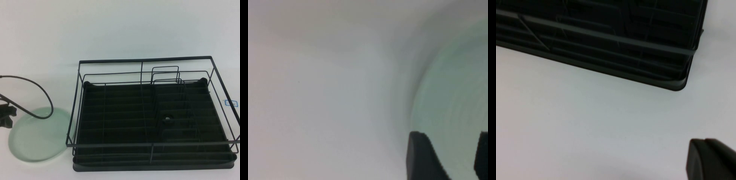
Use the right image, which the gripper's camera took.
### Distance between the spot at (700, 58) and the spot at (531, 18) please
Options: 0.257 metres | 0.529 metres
0.257 metres

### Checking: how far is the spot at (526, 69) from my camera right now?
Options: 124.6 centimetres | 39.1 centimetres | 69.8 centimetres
39.1 centimetres

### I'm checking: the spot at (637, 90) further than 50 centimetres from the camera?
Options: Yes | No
No

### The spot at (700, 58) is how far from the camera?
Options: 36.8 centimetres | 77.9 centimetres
36.8 centimetres

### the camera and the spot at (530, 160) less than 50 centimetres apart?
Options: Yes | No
Yes

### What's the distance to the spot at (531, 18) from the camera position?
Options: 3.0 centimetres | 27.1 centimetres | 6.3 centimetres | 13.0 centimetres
27.1 centimetres

